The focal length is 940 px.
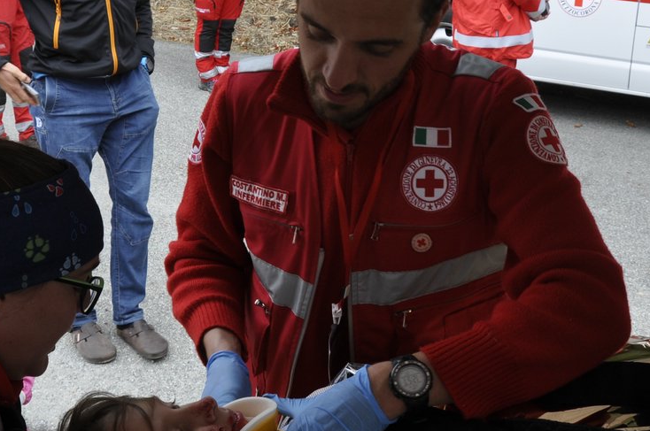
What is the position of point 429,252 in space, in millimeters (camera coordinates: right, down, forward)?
(217, 75, 2001)

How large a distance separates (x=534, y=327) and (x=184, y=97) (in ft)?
23.9

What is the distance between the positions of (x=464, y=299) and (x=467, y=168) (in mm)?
290

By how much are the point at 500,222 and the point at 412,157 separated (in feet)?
0.73

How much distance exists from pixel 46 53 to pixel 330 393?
2844mm

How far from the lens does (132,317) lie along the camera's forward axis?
460cm

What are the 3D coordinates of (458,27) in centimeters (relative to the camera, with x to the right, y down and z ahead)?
(93, -131, 647)

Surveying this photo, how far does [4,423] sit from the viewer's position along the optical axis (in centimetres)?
172

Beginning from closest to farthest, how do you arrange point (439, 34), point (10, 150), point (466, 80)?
point (10, 150) → point (466, 80) → point (439, 34)

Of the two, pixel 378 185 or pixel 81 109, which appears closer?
pixel 378 185

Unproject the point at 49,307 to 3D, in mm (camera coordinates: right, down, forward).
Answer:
(-490, 162, 1678)

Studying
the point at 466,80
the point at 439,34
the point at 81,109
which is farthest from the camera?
the point at 439,34

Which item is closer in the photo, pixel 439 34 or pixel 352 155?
pixel 352 155

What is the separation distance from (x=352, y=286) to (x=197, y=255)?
42 centimetres

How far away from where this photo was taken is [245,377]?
2153mm

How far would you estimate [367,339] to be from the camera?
2070 mm

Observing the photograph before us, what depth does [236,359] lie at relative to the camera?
2.14 m

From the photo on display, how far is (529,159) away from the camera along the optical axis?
190cm

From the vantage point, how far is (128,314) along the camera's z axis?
15.1 ft

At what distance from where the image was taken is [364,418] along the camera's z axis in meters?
1.80

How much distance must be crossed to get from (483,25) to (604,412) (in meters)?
4.72

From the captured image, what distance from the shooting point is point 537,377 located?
5.95 feet

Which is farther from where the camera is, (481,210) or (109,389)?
(109,389)
